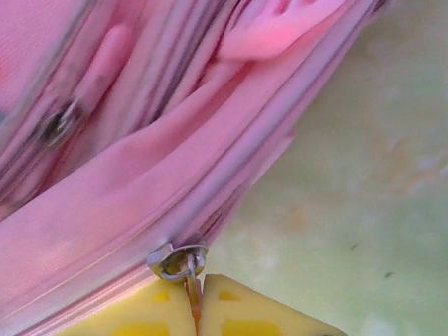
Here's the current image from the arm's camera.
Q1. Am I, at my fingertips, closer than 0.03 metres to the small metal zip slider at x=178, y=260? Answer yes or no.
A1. Yes

